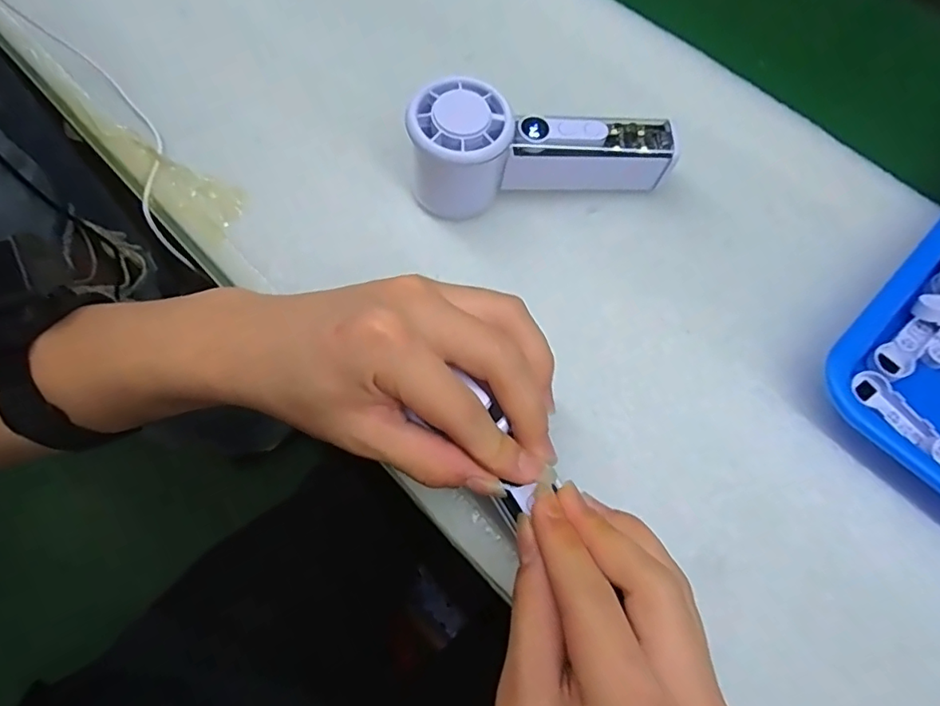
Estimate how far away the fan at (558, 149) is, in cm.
31.6
